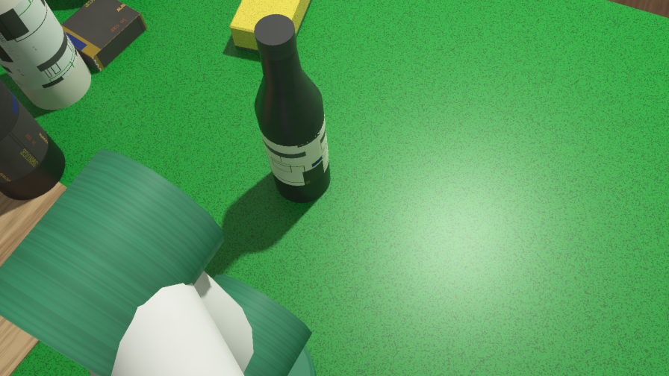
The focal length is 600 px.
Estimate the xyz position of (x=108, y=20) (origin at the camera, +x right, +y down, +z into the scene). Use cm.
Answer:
(-27.3, -20.3, 72.6)

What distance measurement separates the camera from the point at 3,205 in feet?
2.111

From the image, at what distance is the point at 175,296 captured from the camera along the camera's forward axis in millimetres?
306

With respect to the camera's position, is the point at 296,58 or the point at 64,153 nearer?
the point at 296,58

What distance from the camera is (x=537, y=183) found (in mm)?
631

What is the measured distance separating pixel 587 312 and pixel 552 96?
0.818ft

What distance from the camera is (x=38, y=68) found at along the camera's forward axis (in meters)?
0.640

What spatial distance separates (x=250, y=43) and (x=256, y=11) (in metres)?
0.038

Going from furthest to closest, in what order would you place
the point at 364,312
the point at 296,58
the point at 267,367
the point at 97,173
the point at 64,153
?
the point at 64,153, the point at 364,312, the point at 296,58, the point at 267,367, the point at 97,173

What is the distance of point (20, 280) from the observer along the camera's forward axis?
0.914 feet

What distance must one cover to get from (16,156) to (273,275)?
277mm

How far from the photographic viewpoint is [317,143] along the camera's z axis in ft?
1.794

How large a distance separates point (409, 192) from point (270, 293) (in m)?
0.178

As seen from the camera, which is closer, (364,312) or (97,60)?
(364,312)

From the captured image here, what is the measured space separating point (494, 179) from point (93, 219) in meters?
0.448

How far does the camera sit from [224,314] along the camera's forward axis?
374mm

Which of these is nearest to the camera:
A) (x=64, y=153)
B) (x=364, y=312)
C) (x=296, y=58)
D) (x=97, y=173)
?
(x=97, y=173)

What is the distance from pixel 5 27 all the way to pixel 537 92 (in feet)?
1.843

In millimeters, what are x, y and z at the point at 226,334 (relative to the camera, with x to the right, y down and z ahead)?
(-67, 92, 375)

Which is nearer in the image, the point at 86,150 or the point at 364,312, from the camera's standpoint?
the point at 364,312

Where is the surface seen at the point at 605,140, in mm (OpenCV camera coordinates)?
(294, -51, 651)

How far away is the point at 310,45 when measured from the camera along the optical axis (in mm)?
729

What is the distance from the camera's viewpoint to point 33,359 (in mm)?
569
